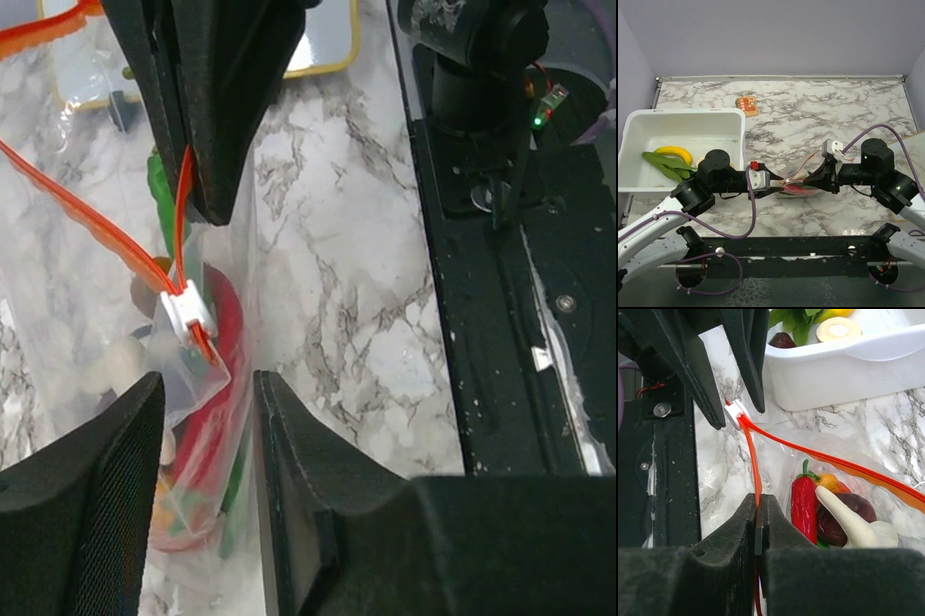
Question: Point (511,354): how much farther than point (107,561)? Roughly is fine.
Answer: ~30 centimetres

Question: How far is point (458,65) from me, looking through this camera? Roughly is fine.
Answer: ~42 centimetres

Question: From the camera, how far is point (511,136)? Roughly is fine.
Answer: ~46 centimetres

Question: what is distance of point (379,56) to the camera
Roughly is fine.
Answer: ~54 centimetres

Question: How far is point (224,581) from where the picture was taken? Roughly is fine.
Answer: ~33 centimetres

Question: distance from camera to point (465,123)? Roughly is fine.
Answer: ~45 centimetres

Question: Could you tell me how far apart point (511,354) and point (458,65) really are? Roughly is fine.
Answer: ~21 centimetres

